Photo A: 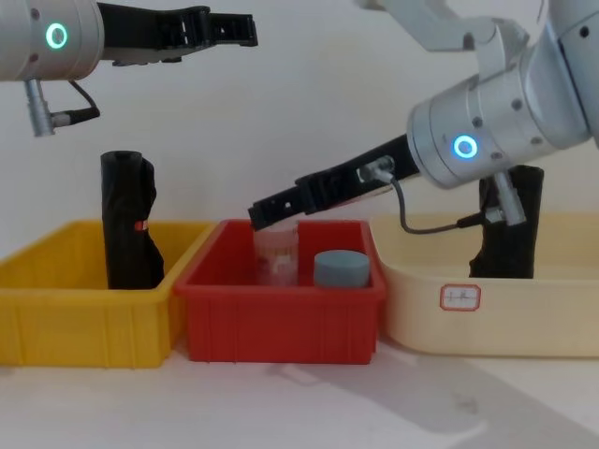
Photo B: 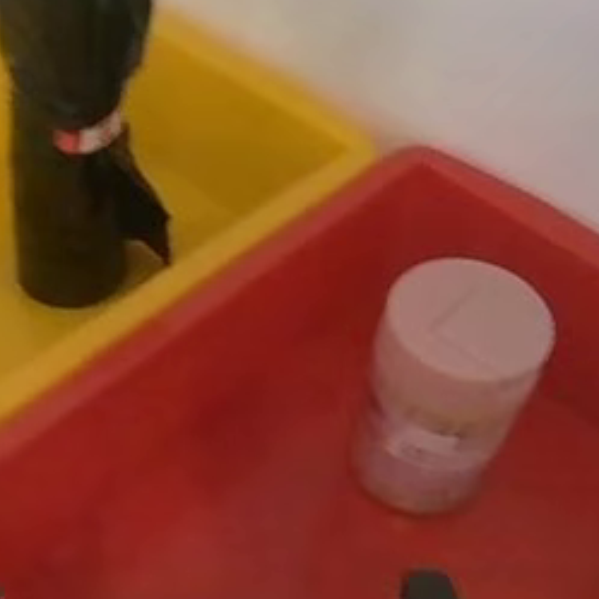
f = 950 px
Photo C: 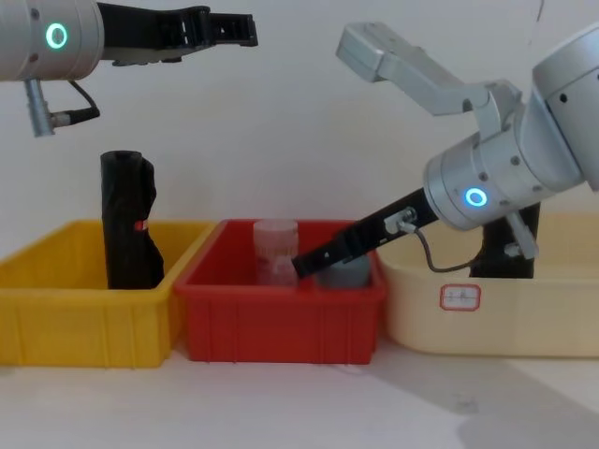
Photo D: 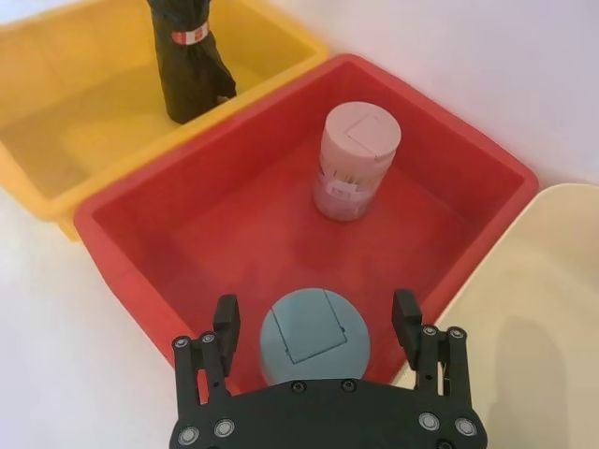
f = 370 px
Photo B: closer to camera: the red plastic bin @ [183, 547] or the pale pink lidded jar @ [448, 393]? the pale pink lidded jar
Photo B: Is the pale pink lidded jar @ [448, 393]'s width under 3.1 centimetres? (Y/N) N
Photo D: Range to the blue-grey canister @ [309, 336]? approx. 16.3 centimetres
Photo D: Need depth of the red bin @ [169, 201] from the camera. approx. 24.1 centimetres
